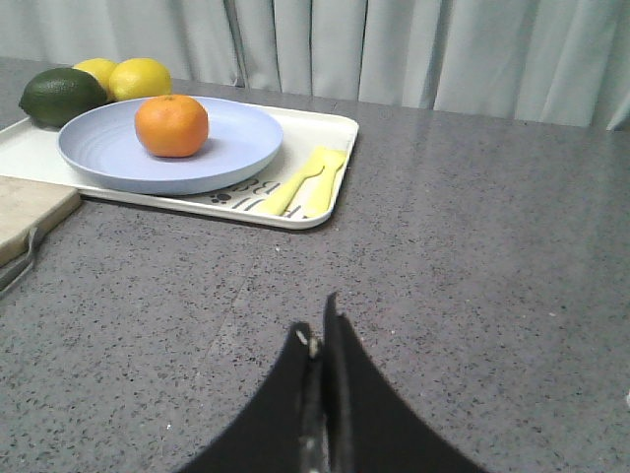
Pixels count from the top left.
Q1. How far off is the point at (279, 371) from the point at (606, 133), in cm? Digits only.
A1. 72.2

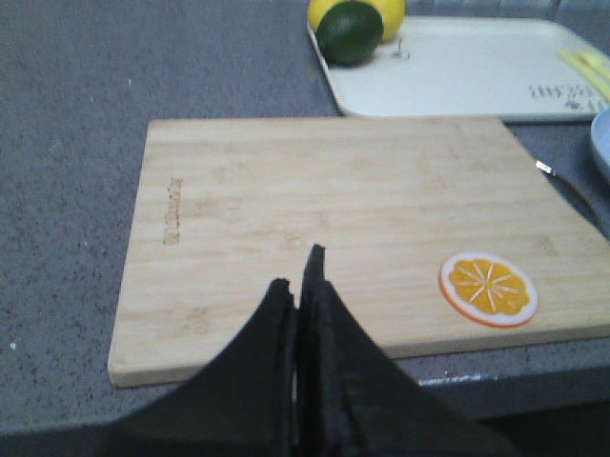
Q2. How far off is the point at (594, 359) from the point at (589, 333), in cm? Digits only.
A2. 1.5

